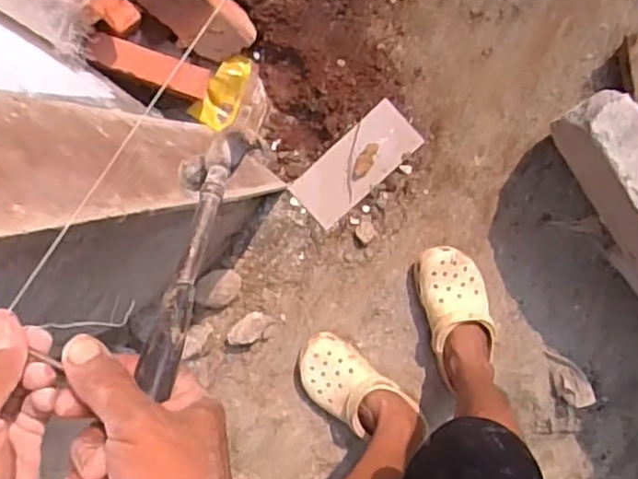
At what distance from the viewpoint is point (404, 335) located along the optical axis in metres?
1.13

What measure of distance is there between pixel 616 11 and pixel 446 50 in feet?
0.93

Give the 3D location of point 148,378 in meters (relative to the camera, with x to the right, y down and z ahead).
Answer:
(-0.093, 0.076, 0.366)

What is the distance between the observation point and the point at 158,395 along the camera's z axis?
365mm

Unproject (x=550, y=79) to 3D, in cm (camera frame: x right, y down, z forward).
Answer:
(38.3, -26.5, 110.1)

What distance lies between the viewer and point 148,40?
1.07 metres

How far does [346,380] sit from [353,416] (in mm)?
59

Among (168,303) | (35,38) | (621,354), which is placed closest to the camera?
(168,303)

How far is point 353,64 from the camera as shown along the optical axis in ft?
3.60

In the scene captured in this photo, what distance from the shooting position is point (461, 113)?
1.10m

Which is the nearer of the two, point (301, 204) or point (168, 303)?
point (168, 303)

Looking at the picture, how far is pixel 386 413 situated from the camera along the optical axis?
105.5 centimetres

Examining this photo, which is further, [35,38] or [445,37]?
[445,37]

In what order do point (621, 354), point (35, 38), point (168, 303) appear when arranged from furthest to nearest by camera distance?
point (621, 354) → point (35, 38) → point (168, 303)

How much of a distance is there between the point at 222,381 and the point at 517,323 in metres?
0.51

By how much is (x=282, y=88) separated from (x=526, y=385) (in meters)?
0.65

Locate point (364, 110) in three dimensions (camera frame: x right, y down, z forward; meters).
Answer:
(0.075, -0.213, 1.101)

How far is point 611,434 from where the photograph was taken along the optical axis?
1131 millimetres

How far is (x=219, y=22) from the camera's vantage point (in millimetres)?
1058

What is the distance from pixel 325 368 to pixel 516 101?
541mm

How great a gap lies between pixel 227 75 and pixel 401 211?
0.37 metres

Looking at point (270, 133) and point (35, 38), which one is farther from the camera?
point (270, 133)

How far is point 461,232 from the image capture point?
1.12m
